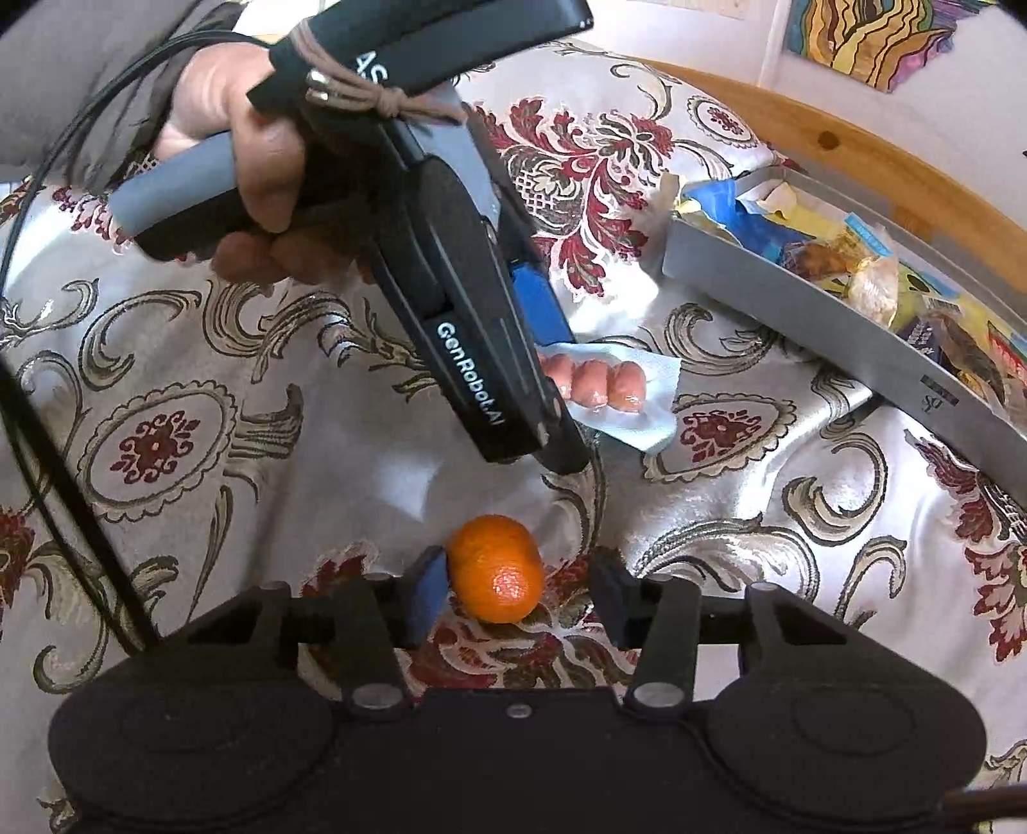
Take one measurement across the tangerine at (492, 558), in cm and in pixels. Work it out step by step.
Real span ≈ 3.6 cm
Edges: (482, 516), (509, 624)
Span in the image = √((509 − 482)² + (624 − 516)²) = 111 px
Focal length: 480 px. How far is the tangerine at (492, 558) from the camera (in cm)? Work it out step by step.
Depth = focal length × real span / span in the image = 480 × 3.6 / 111 = 15.6 cm
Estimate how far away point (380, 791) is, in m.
0.039
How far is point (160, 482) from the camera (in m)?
0.155
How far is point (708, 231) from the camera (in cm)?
22.0
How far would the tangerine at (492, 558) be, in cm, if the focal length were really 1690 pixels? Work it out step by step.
Depth = focal length × real span / span in the image = 1690 × 3.6 / 111 = 54.8 cm
